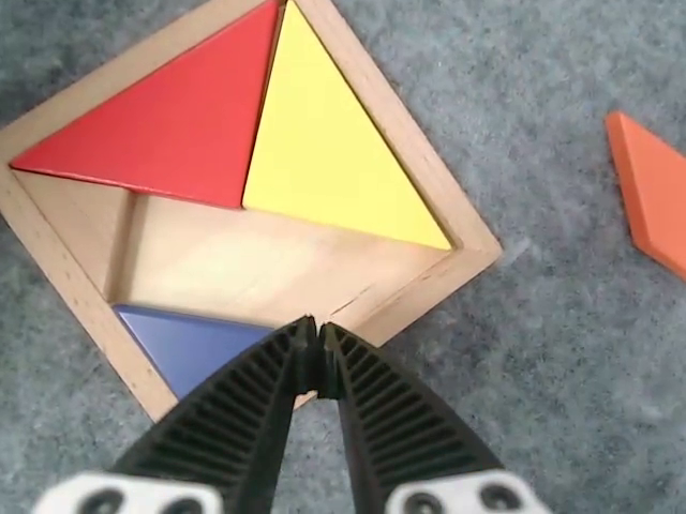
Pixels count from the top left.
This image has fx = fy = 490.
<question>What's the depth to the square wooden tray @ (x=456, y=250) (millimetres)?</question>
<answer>170 millimetres</answer>
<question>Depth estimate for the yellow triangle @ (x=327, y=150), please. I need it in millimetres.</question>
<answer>163 millimetres</answer>
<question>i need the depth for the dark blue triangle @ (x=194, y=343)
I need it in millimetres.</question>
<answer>156 millimetres</answer>
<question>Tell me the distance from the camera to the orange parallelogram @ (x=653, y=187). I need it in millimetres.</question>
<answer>175 millimetres</answer>
